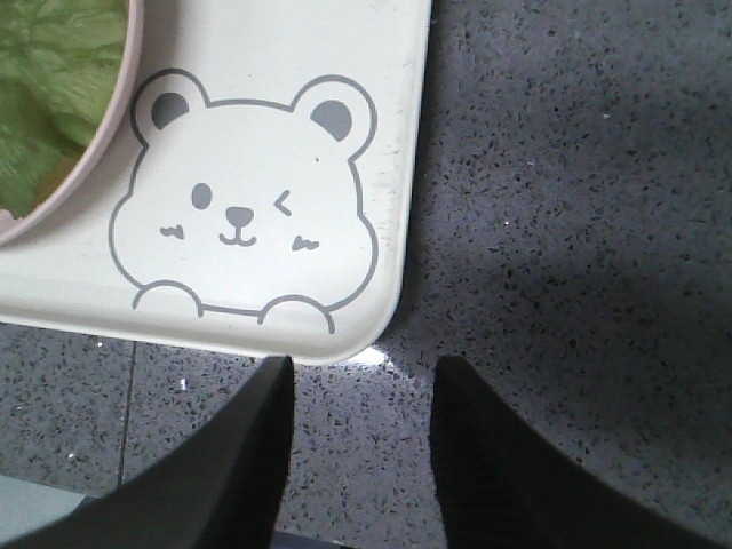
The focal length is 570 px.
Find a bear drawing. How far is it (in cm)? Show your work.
Position in the image: (240, 212)
Endpoints: (130, 178), (363, 207)
Apparent size = √((363 − 130)² + (207 − 178)²) = 235 px
Real size ≈ 10.0 cm
Distance from the camera = focal length × real size ÷ apparent size = 570 × 10.0 ÷ 235 = 24.3 cm
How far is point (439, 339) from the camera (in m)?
0.213
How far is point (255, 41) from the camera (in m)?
0.226
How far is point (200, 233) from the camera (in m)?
0.231
